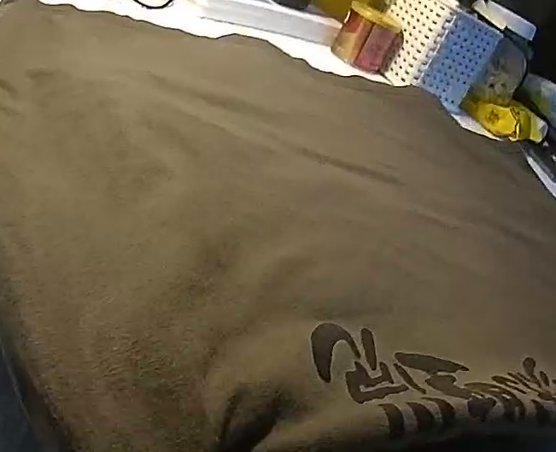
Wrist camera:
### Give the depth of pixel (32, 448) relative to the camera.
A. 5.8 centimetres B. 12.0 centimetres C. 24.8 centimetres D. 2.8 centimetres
B

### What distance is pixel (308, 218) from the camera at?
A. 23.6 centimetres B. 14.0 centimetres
A

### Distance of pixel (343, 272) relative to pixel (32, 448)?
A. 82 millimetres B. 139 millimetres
B

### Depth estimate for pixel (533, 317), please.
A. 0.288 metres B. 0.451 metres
A

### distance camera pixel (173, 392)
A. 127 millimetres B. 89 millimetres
A

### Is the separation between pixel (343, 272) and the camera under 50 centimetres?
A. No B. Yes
B

